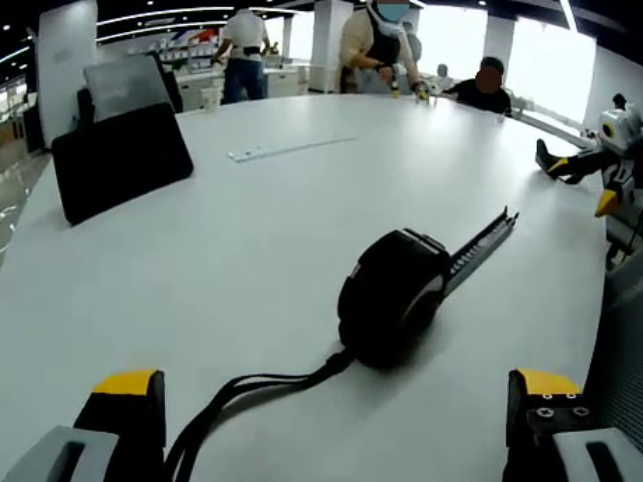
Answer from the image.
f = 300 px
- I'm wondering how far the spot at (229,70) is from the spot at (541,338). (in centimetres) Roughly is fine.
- They're about 299 cm apart.
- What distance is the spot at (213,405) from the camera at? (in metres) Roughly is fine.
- It's about 0.15 m away.
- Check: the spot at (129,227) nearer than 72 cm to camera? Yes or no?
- yes
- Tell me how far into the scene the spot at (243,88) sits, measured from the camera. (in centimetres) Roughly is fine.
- The spot at (243,88) sits about 255 cm away.
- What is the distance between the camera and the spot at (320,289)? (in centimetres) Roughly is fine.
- Estimated at 27 cm.
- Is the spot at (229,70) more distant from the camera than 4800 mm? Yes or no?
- no
